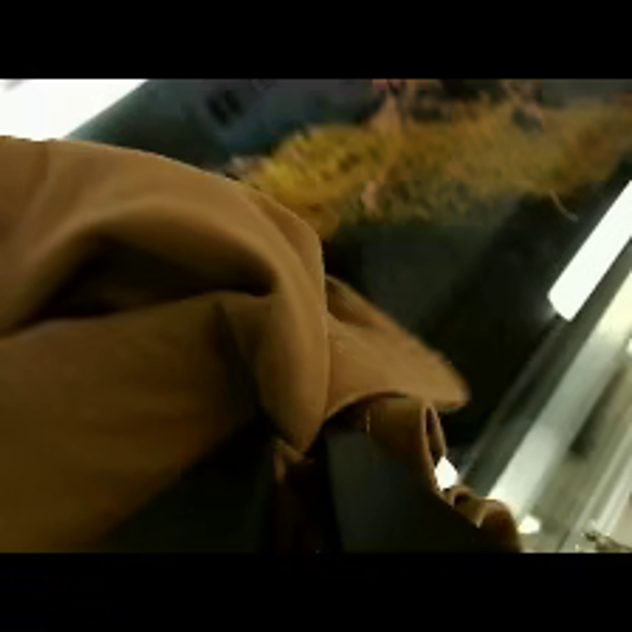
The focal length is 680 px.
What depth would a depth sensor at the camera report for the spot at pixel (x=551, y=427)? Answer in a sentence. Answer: In camera coordinates, the spot at pixel (x=551, y=427) has a depth of 53.7 centimetres.
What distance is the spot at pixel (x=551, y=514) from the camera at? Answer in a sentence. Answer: The camera sees the spot at pixel (x=551, y=514) at a depth of 53.3 centimetres.
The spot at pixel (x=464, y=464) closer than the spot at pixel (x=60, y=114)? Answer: No.
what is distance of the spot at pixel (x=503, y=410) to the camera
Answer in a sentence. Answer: The spot at pixel (x=503, y=410) has a depth from the camera of 52.0 centimetres.
